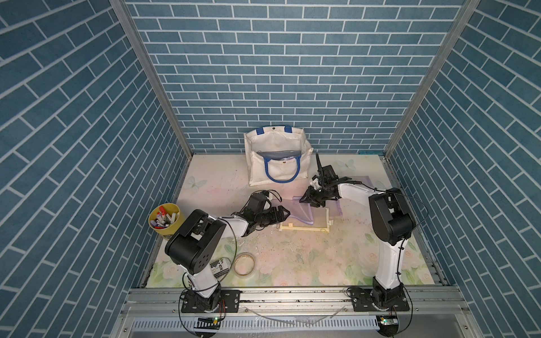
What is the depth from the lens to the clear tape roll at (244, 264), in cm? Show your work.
Edge pixels: (232, 264), (255, 264)
Real size ≈ 9.2 cm
Size in pixels = 255 - 232 = 23 px
Focal length ≈ 210 px
Distance = focal length · real size / size in pixels = 210 · 9.2 / 23 = 84.0 cm
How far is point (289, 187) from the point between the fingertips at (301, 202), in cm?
12.9
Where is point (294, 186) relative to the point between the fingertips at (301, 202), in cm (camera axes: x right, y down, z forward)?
-3.0, -7.3, 10.2
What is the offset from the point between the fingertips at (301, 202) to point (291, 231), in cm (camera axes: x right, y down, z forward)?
-5.2, 12.3, -5.1
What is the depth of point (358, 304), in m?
0.745
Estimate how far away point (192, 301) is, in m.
0.747
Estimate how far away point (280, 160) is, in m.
0.908
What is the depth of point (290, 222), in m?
0.945
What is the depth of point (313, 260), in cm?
85.2
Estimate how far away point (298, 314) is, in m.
0.731
